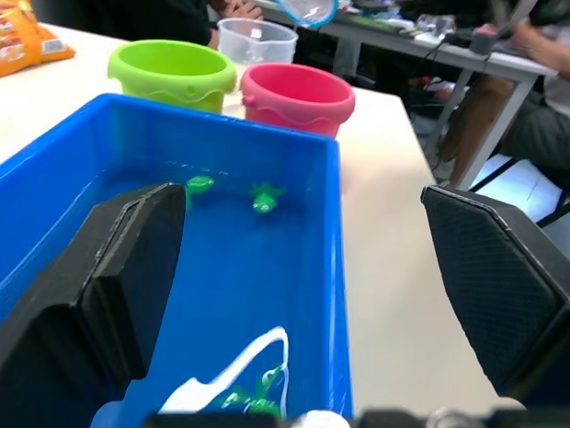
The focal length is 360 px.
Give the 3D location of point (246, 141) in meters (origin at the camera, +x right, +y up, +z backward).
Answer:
(-0.031, 0.059, -0.291)

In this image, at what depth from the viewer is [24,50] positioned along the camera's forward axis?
47.2 centimetres

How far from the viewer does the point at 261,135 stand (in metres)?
0.288

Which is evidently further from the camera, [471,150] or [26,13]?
[471,150]

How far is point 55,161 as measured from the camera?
0.752 ft

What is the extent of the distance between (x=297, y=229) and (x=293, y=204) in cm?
2.8

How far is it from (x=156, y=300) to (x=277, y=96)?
0.894ft

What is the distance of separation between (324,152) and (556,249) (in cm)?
22.9

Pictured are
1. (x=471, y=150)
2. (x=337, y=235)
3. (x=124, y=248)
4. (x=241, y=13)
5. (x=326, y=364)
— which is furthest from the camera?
(x=471, y=150)

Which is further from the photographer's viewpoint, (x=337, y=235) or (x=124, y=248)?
(x=337, y=235)

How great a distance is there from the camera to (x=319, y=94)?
0.411 meters

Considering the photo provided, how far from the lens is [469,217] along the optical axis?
77mm

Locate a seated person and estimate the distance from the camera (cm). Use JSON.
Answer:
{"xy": [533, 105], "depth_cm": 119.4}

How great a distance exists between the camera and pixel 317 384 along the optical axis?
0.485 feet

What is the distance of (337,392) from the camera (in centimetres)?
13.2

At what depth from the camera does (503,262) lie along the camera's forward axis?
6.7 cm

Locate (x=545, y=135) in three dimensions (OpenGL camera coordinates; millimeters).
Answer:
(870, 261, -1186)

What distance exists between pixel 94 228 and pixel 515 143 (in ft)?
4.830
